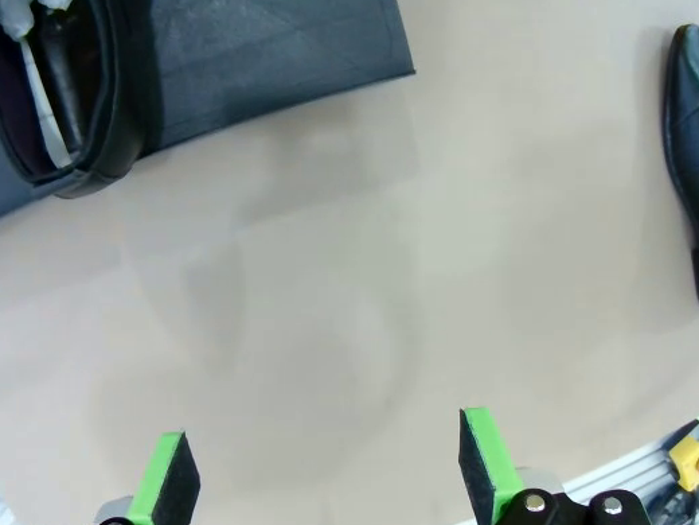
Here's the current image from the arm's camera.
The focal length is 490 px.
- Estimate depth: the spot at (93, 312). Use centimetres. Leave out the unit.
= 34
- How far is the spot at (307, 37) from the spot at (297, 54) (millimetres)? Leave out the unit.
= 12
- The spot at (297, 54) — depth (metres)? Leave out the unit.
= 0.26
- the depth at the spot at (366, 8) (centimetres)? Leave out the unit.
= 26
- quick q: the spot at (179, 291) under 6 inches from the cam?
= No
